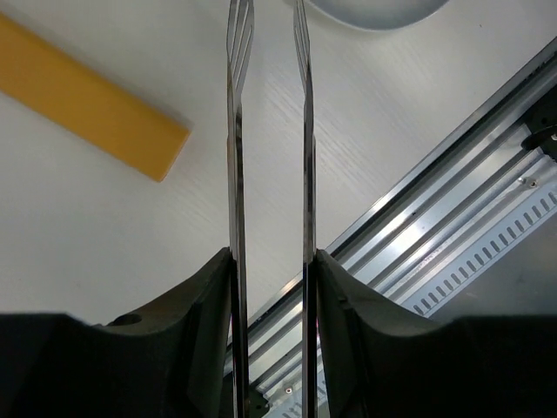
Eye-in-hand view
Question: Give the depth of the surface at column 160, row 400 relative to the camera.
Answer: Around 6.3 centimetres.

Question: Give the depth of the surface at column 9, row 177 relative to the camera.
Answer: Around 29.7 centimetres.

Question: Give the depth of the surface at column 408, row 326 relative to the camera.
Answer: Around 6.6 centimetres.

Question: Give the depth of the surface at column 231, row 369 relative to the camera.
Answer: Around 38.3 centimetres.

